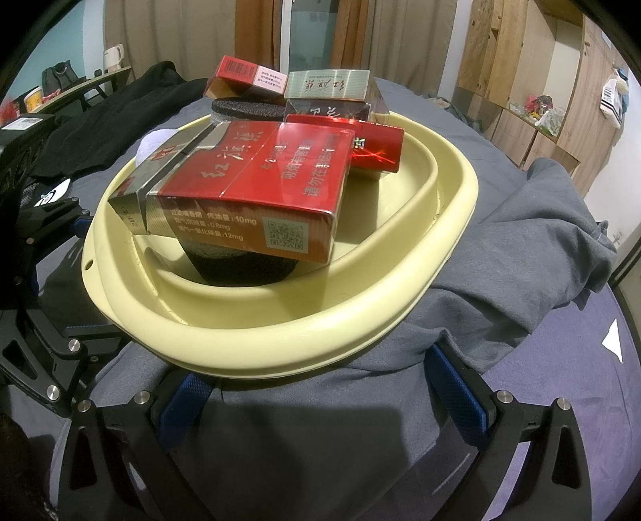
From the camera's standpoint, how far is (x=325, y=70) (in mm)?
139

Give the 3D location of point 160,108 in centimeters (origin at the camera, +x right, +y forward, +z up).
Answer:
(-35.2, 36.8, 35.1)

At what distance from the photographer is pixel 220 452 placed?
0.07m

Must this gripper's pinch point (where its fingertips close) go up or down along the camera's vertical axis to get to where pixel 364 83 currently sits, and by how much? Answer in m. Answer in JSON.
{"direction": "up", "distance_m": 0.168}

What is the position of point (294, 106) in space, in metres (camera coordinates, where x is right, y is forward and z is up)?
(-0.021, 0.155, 0.121)

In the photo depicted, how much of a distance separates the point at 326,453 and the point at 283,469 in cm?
1.9

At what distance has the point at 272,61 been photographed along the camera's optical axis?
1132mm

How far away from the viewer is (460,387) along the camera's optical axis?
0.250 ft

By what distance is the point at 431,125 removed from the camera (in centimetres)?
28.4

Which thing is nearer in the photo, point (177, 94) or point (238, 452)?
point (238, 452)

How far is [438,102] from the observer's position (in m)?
1.25

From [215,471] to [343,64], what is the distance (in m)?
1.87

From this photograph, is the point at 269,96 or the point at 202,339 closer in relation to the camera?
the point at 202,339

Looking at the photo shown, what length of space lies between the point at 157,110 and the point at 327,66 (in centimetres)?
148.3

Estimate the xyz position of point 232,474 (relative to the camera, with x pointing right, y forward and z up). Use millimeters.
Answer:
(-36, 70, -83)

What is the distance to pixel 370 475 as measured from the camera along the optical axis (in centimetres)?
7.6

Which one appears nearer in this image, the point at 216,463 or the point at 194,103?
the point at 216,463

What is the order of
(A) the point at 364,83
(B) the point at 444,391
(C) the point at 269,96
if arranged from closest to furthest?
1. (B) the point at 444,391
2. (A) the point at 364,83
3. (C) the point at 269,96

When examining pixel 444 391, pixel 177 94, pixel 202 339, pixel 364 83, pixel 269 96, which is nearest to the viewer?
pixel 202 339

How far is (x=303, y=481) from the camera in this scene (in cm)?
7.3

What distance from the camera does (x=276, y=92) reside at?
180mm

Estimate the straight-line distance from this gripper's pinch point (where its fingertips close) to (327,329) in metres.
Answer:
0.07

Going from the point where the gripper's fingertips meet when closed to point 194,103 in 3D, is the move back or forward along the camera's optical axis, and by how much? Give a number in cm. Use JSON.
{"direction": "forward", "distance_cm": 28.6}

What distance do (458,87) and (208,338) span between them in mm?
2221

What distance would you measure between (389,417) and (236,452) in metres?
0.07

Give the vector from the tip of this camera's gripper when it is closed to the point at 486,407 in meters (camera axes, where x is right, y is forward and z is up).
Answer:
(0.055, -0.068, -0.010)

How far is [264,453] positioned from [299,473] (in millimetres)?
17
